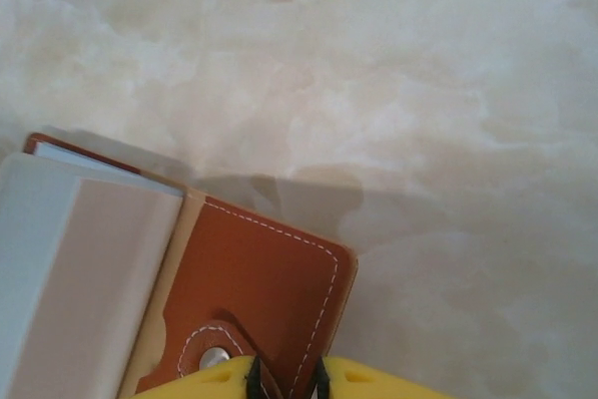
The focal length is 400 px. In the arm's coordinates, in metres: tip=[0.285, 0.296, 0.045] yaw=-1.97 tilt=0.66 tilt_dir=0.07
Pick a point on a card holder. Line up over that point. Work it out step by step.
Card holder: pixel (258, 273)
Spot straight below the gripper: (290, 375)
Error right in the image ≈ -0.009 m
Error up in the image ≈ 0.024 m
Image right, in the arm's axes = (cos(yaw), sin(yaw)) = (cos(-1.97), sin(-1.97)) = (-0.389, -0.921)
Image up, in the arm's axes = (-sin(yaw), cos(yaw)) = (0.921, -0.389)
Move = error right × image right + error up × image up = -0.009 × (-0.389, -0.921) + 0.024 × (0.921, -0.389) = (0.026, -0.001) m
Target = tip + move = (0.285, 0.296) + (0.026, -0.001) = (0.311, 0.295) m
Length of the move = √(0.026² + (-0.001)²) = 0.026 m
Lined up already (within 0.02 m)? 0.026 ≥ 0.02, so no
